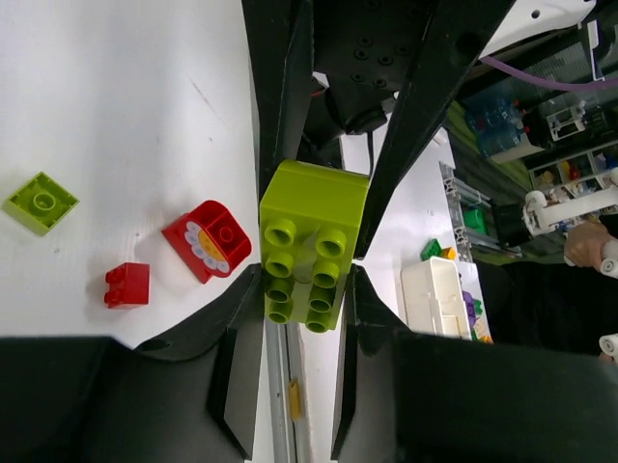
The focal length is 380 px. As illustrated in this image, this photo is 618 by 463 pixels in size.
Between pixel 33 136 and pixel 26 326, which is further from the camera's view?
pixel 33 136

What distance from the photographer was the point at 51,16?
32.3 centimetres

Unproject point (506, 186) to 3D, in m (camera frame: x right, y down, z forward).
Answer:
(2.331, -0.572, 4.448)

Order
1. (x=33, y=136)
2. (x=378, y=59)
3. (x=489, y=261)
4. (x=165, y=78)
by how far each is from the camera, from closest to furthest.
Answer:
(x=378, y=59) → (x=33, y=136) → (x=165, y=78) → (x=489, y=261)

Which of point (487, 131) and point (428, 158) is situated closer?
point (428, 158)

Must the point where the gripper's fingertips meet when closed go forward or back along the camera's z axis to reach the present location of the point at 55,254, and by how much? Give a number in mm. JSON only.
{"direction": "forward", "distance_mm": 129}

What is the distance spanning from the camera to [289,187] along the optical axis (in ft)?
0.40

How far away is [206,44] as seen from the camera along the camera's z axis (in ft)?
1.47

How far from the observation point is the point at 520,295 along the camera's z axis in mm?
968

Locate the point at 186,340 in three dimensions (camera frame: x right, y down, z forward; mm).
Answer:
(-25, 21, 77)

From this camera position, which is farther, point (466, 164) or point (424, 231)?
point (466, 164)

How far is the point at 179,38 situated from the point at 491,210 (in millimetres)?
889

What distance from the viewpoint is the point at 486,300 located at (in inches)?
36.91

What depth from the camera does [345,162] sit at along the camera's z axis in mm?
592

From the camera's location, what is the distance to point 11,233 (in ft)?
0.86

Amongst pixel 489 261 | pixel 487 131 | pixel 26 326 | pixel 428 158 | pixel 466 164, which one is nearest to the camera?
pixel 26 326

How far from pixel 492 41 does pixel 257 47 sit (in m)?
0.34

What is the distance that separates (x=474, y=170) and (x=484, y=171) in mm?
316

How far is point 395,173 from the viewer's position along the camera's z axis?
0.13 m

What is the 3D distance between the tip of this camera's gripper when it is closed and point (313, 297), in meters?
0.04

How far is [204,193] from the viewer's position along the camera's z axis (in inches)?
15.38

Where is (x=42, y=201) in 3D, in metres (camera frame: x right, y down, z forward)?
(-0.188, -0.024, 0.266)

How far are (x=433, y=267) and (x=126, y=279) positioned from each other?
1.573ft

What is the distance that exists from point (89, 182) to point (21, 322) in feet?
0.39

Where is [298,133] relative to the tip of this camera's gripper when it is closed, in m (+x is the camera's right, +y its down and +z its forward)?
(0.002, -0.058, 0.004)

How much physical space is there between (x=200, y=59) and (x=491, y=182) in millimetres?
4216

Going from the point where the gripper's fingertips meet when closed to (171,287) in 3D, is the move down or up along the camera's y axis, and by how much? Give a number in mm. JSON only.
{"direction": "down", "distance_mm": 31}
